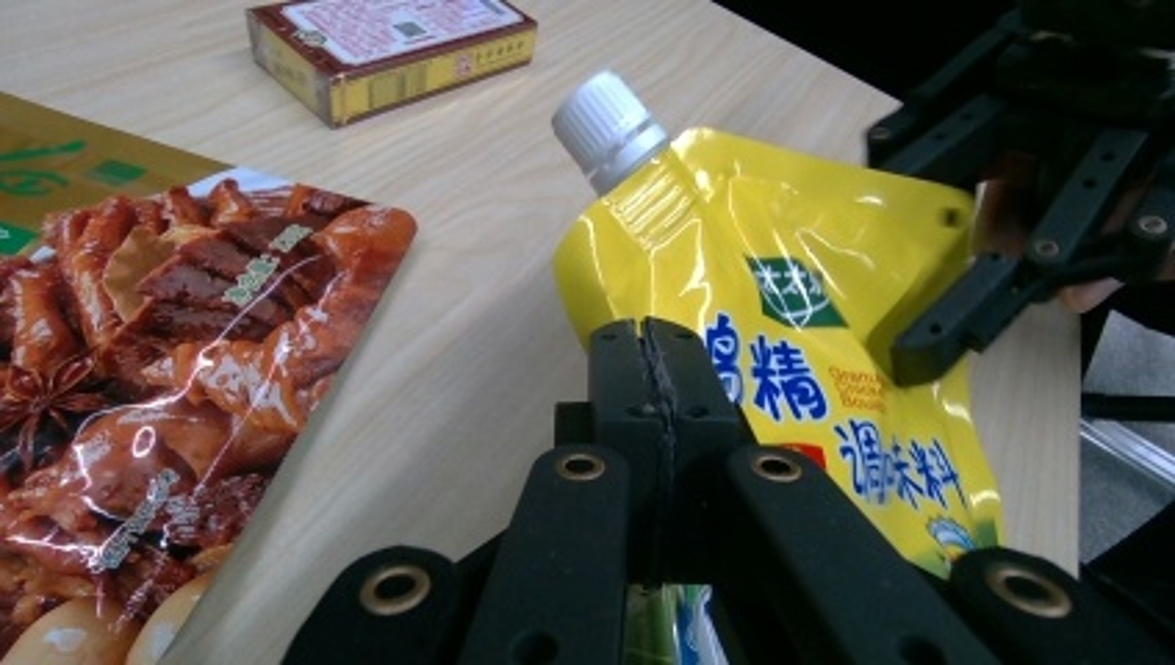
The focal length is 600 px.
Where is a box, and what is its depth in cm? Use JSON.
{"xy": [364, 56], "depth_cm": 25.0}
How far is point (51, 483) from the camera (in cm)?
13.8
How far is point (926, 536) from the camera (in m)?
0.132
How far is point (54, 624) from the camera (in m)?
0.124
